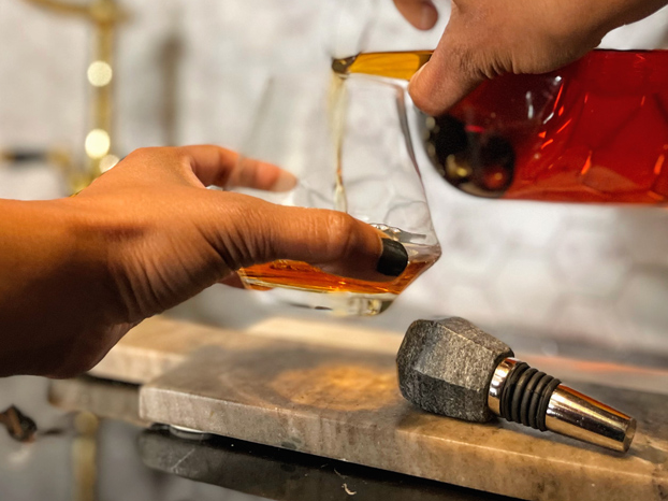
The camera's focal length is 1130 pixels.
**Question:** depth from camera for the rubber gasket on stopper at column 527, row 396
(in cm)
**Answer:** I'd estimate 39.7 centimetres.

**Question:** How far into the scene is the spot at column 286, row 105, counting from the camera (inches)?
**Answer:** About 18.6 inches from the camera.

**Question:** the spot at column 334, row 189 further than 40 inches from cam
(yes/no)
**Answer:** No

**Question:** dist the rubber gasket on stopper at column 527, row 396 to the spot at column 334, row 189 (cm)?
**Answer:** About 10.7 centimetres apart.

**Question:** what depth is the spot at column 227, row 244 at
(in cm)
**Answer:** That's 37.5 centimetres.

